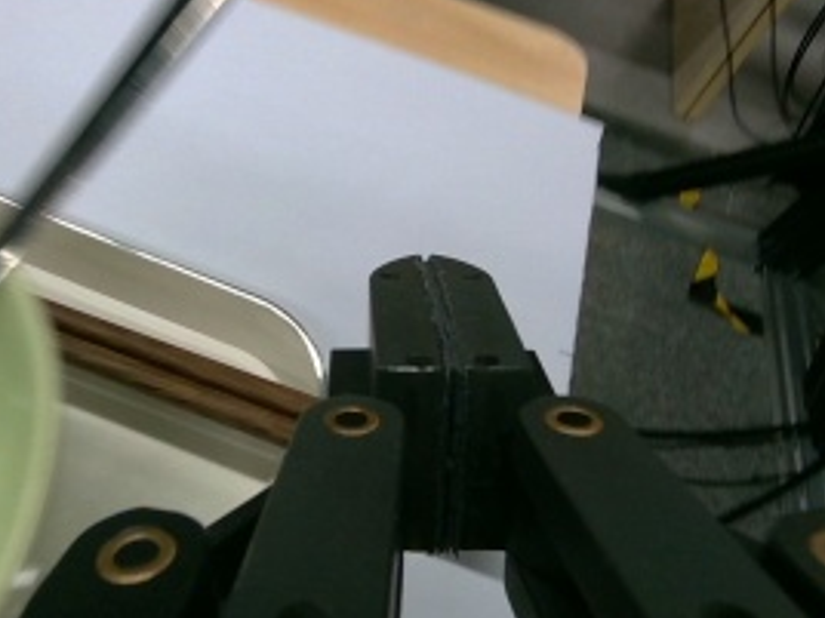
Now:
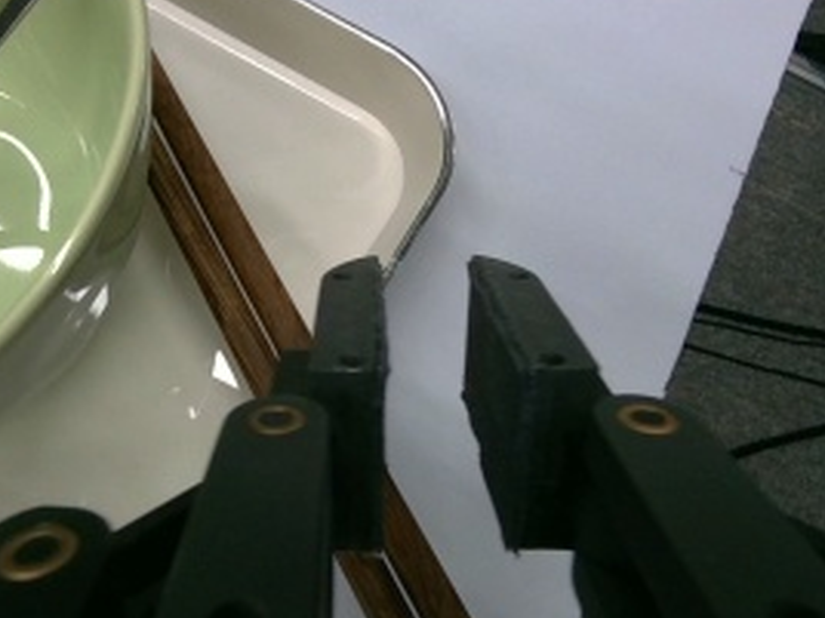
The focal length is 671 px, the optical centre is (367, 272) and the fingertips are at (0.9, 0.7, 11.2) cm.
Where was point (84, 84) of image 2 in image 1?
out of view
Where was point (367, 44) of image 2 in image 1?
[240, 299]
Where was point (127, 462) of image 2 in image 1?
out of view
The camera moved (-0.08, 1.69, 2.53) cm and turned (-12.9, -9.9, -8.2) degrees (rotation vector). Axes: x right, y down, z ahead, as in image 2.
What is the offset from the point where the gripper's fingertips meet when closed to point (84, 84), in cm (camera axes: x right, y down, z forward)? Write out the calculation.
Same point in image 1: out of view, so can't triangulate
Depth by eye ≈ 12.5 cm
Right of the camera = (x − centre x) × depth / focal length = (84 − 367) × 12.5 / 671 = -5.3 cm
Down from the camera = (y − centre y) × depth / focal length = (84 − 272) × 12.5 / 671 = -3.5 cm
Offset = (right, down, depth) − fingertips = (-5.3, -3.5, 12.5) − (0.9, 0.7, 11.2) = (-6.2, -4.2, 1.3) cm
Between the fingers? no
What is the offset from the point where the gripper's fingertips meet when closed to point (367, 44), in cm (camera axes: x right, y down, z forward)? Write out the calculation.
Same point in image 1: (240, 299)
Lens distortion: small
Without the rotation = (240, 299) rotated by (12.9, 9.9, 8.2) degrees = (365, 137)
Disparity in y = 137 − 44 = 93 px
Pixels from centre = 137 − 272 = -135 px
Depth = (focal length × move down − pixels from centre × move ahead) / disparity = (671 × 1.69 − (-135) × 2.53) / 93 = (1133.99 − (-341.55)) / 93 = 1475.54 / 93 = 15.9 cm
Right of the camera = (x − centre x) × depth / focal length = (367 − 367) × 15.9 / 671 = 0.0 cm
Down from the camera = (y − centre y) × depth / focal length = (44 − 272) × 15.9 / 671 = -5.4 cm
Offset = (right, down, depth) − fingertips = (0.0, -5.4, 15.9) − (0.9, 0.7, 11.2) = (-0.9, -6.1, 4.7) cm
Between the fingers? no
